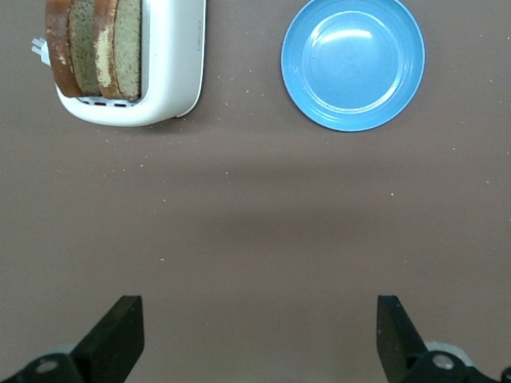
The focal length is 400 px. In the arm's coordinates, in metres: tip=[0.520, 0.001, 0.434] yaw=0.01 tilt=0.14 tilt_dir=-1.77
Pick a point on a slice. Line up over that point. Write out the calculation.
Slice: pixel (117, 8)
Going straight down, the gripper lands at: (288, 128)
Error right in the picture ≈ -0.145 m
Error up in the picture ≈ 0.147 m
Picture right, in the arm's axes = (cos(yaw), sin(yaw)) = (cos(0.01), sin(0.01)) = (1.000, 0.010)
Picture up, in the arm's axes = (-sin(yaw), cos(yaw)) = (-0.010, 1.000)
Move = error right * picture right + error up * picture up = -0.145 * (1.000, 0.010) + 0.147 * (-0.010, 1.000) = (-0.146, 0.146) m
Target = tip + move = (0.520, 0.001) + (-0.146, 0.146) = (0.374, 0.147) m
Length of the move = sqrt((-0.146)^2 + 0.146^2) = 0.206 m
Lined up before moving (within 0.02 m)? 0.206 >= 0.02, so no
